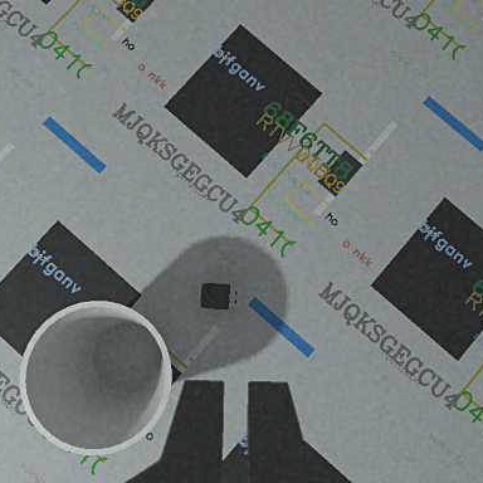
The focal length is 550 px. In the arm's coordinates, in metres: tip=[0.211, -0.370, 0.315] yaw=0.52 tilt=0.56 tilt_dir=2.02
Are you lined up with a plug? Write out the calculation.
Plug: pixel (220, 296)
Spot straight below the gripper: (218, 329)
Gap right in the image ≈ 0.000 m
Gap up in the image ≈ 0.023 m
Image right, in the arm's axes = (cos(yaw), sin(yaw)) = (cos(0.52), sin(0.52)) = (0.868, 0.497)
Image up, in the arm's axes = (-sin(yaw), cos(yaw)) = (-0.497, 0.868)
Move = gap right × image right + gap up × image up = 0.000 × (0.868, 0.497) + 0.023 × (-0.497, 0.868) = (-0.011, 0.020) m
Goal = tip + move = (0.211, -0.370) + (-0.011, 0.020) = (0.200, -0.350) m
Distance to move = √((-0.011)² + 0.020²) = 0.023 m
Lined up (within 0.02 m)? 0.023 ≥ 0.02, so no
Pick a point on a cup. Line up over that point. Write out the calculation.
Cup: pixel (96, 377)
Spot straight below the gripper: (218, 329)
Gap right in the image ≈ -0.084 m
Gap up in the image ≈ -0.034 m
Image right, in the arm's axes = (cos(yaw), sin(yaw)) = (cos(0.52), sin(0.52)) = (0.868, 0.497)
Image up, in the arm's axes = (-sin(yaw), cos(yaw)) = (-0.497, 0.868)
Move = gap right × image right + gap up × image up = -0.084 × (0.868, 0.497) + (-0.034) × (-0.497, 0.868) = (-0.056, -0.071) m
Goal = tip + move = (0.211, -0.370) + (-0.056, -0.071) = (0.155, -0.441) m
Distance to move = √((-0.056)² + (-0.071)²) = 0.090 m
Lined up to begin with (within 0.02 m)? 0.090 ≥ 0.02, so no
